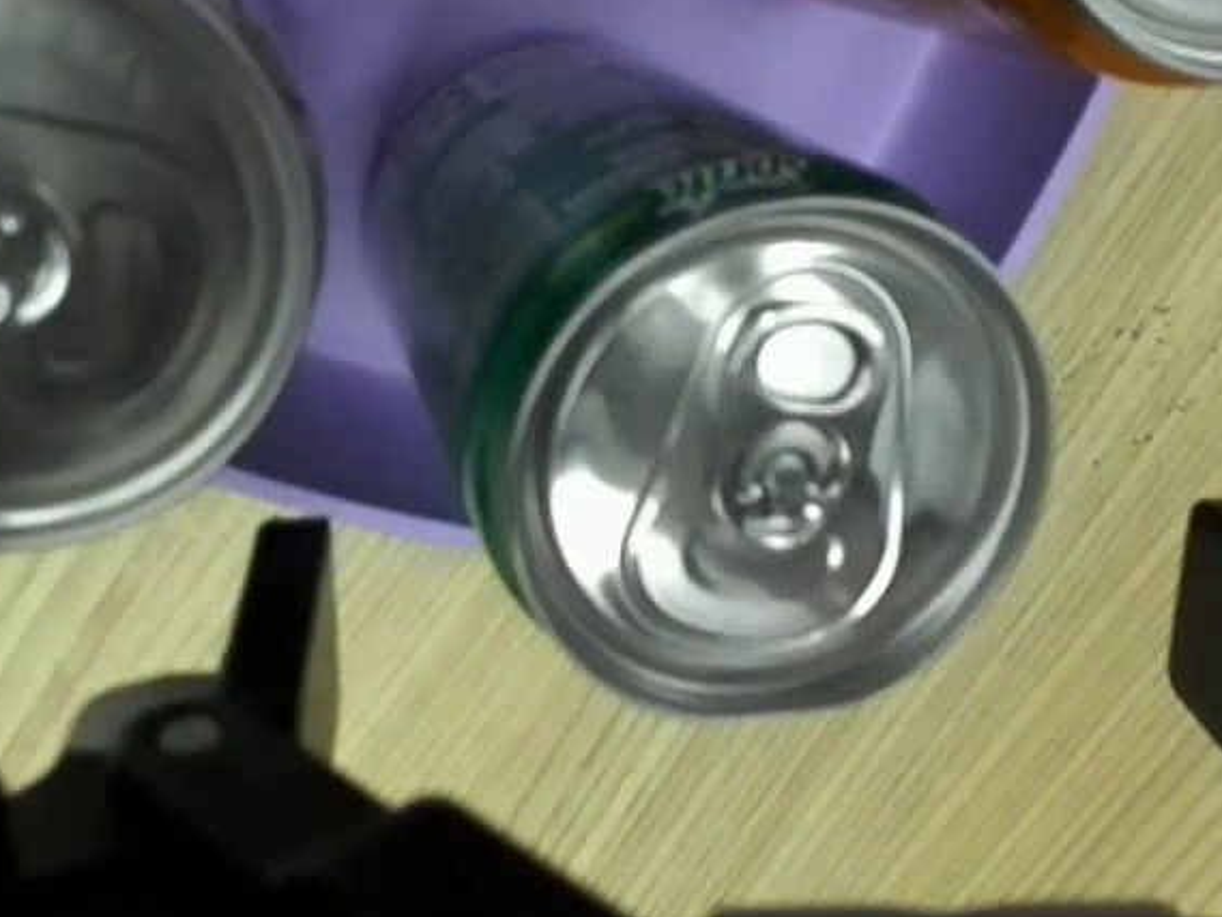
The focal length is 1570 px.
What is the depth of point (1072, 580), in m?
0.293
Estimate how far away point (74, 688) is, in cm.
26.5
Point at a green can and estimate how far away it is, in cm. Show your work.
Location: (720, 351)
Edge pixels: (502, 574), (862, 173)
Size in pixels = √((862 − 502)² + (574 − 173)²) = 539 px
Actual size ≈ 5.0 cm
Distance = focal length × actual size / size in pixels = 1570 × 5.0 / 539 = 14.6 cm
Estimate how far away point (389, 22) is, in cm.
23.6
